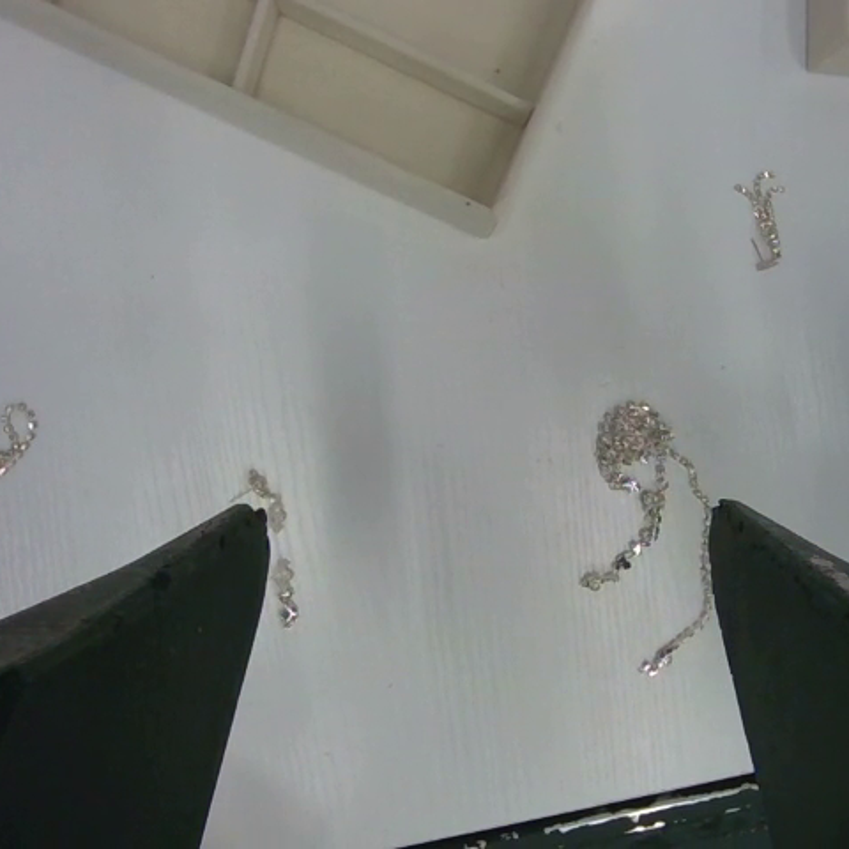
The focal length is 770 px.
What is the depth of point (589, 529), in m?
0.315
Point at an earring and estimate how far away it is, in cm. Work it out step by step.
Pixel: (761, 195)
Edges: (756, 177), (779, 261)
Span in the image = √((779 − 756)² + (261 − 177)²) = 87 px
True span ≈ 3.7 cm
Depth = focal length × true span / span in the image = 770 × 3.7 / 87 = 32.7 cm
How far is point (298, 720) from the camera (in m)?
0.298
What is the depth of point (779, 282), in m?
0.326
